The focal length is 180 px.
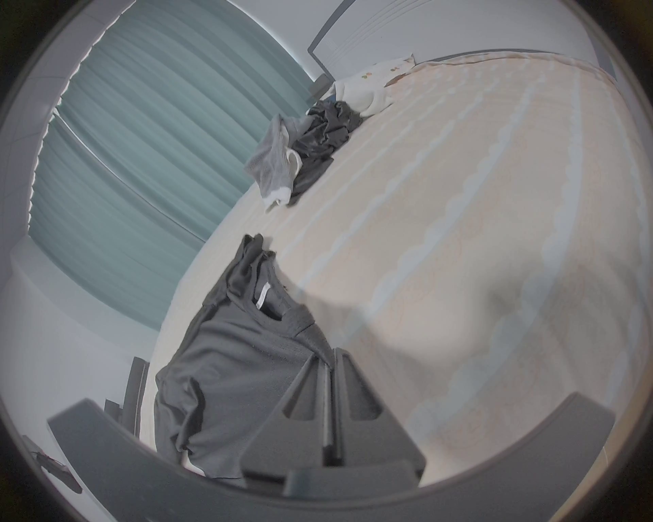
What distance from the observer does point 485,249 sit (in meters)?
0.088

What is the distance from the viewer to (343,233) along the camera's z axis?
0.186 m

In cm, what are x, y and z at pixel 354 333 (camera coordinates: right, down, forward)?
(2.0, 5.2, 12.0)

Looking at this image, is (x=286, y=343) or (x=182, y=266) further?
(x=182, y=266)

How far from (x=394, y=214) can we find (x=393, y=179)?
0.057m

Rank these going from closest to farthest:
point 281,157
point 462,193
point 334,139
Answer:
point 462,193 < point 281,157 < point 334,139

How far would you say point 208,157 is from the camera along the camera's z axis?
114.8 centimetres

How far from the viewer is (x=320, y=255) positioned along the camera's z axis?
0.190 meters

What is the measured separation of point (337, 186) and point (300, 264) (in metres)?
0.136

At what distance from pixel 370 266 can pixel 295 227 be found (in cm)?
16.2

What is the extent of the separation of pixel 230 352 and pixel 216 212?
161.3 cm

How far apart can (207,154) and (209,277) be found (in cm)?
126.8

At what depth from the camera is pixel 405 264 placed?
0.122 meters

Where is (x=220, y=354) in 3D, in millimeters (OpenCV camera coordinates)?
(-141, 125, 198)

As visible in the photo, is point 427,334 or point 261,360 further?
point 261,360

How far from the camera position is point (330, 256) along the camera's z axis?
18.0 cm

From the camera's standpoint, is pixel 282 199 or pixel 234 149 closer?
pixel 282 199

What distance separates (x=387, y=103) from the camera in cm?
34.1

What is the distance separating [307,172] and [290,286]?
239 millimetres

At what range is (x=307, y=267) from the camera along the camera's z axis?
194 millimetres

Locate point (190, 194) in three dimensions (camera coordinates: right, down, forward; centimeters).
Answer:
(-117.1, -57.6, 124.0)

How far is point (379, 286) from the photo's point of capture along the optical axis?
0.127m

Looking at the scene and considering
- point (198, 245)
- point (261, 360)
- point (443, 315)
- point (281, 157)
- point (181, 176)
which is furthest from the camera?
point (198, 245)
